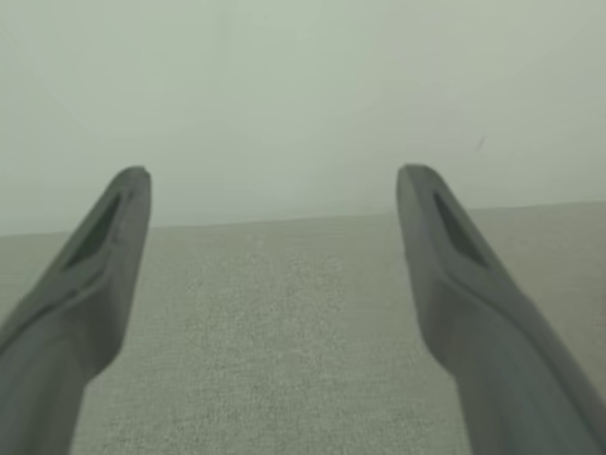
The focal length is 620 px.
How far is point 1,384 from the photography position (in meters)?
0.069

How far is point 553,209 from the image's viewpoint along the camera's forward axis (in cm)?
51.7

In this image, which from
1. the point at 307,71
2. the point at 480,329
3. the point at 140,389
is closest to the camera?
the point at 480,329

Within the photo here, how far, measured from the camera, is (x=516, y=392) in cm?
7.1

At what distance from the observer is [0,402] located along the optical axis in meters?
0.067

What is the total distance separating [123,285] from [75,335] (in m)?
0.011

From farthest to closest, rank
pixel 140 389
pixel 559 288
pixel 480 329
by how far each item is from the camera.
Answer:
pixel 559 288 > pixel 140 389 > pixel 480 329

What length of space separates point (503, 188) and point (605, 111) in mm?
136

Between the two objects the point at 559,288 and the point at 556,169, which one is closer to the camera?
the point at 559,288

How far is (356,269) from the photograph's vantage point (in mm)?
419

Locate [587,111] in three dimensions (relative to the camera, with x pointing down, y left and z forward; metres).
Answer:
(-0.126, -0.310, 0.666)

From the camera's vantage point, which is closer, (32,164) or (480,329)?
(480,329)

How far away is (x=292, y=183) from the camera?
661mm

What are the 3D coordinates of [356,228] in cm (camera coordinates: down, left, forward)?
(0.0, -4.2, 48.1)

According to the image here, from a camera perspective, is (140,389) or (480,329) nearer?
(480,329)

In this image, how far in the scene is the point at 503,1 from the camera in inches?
23.77

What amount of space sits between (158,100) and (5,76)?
6.01 inches

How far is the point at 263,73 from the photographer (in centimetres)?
60.6

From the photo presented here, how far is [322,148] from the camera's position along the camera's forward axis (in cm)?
64.8

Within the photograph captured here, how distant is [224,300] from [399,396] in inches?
5.01

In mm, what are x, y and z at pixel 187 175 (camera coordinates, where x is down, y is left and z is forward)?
(-56, 122, 642)

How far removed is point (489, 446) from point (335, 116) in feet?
1.899

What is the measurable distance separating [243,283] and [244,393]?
10.1cm
